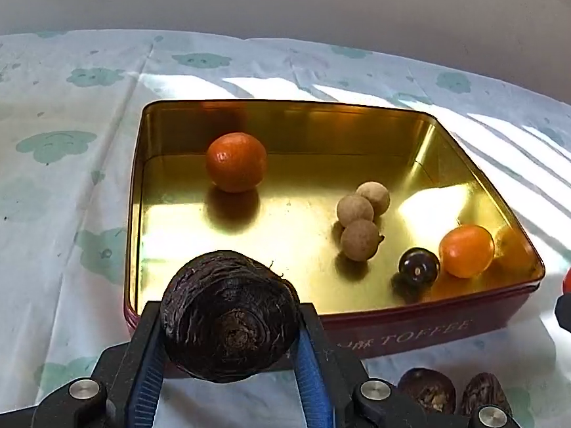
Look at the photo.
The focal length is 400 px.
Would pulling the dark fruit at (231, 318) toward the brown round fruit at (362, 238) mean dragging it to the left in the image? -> No.
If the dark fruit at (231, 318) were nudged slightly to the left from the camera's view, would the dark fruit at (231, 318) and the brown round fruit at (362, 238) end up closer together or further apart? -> Further apart.
